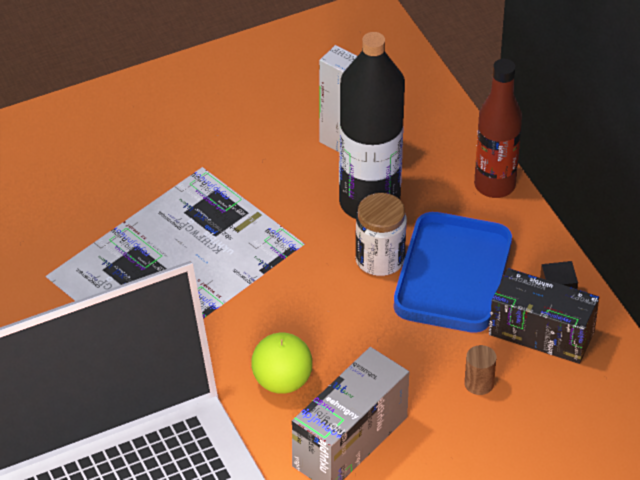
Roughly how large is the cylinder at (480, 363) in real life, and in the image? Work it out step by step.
True span ≈ 6.7 cm
Edges: (478, 394), (482, 345)
Span in pixels = √((482 − 478)² + (394 − 345)²) = 49 px
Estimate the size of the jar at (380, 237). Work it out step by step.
True span ≈ 11.6 cm
Edges: (379, 275), (382, 193)
Span in pixels = √((382 − 379)² + (275 − 193)²) = 82 px
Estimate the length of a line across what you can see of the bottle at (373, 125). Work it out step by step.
True span ≈ 8.6 cm
Edges: (340, 125), (403, 126)
Span in pixels = √((403 − 340)² + (126 − 125)²) = 63 px
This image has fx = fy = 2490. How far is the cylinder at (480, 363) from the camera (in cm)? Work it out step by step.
Depth = focal length × true span / span in pixels = 2490 × 6.7 / 49 = 340.5 cm
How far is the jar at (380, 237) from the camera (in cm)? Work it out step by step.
Depth = focal length × true span / span in pixels = 2490 × 11.6 / 82 = 352.2 cm
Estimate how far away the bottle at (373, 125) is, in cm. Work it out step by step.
Depth = focal length × true span / span in pixels = 2490 × 8.6 / 63 = 339.9 cm
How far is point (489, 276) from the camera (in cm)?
344.6
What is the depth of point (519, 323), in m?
3.335
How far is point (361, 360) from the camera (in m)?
3.222
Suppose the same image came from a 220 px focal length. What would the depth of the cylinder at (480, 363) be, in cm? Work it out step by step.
Depth = focal length × true span / span in pixels = 220 × 6.7 / 49 = 30.1 cm
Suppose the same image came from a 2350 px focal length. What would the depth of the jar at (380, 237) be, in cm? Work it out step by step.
Depth = focal length × true span / span in pixels = 2350 × 11.6 / 82 = 332.4 cm
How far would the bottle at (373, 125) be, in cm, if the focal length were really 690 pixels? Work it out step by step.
Depth = focal length × true span / span in pixels = 690 × 8.6 / 63 = 94.2 cm
